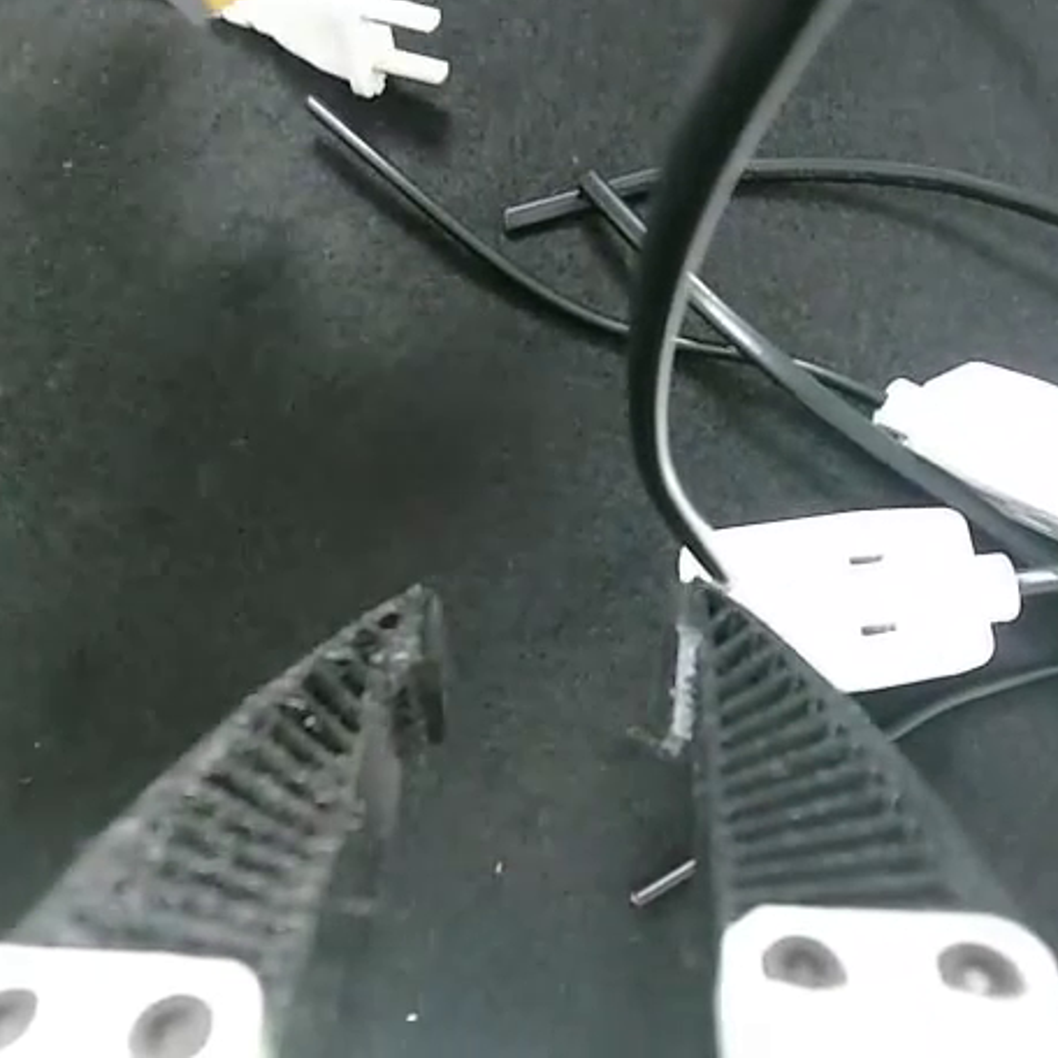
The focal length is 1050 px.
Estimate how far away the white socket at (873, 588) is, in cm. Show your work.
Physical size ≈ 2.9 cm
Edge pixels: (863, 512), (886, 687)
Apparent size = sqrt((886 - 863)^2 + (687 - 512)^2) = 177 px
Distance = focal length * physical size / apparent size = 1050 * 2.9 / 177 = 17.2 cm
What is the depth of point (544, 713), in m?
0.185
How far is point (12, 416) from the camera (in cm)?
19.1
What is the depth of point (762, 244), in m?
0.220
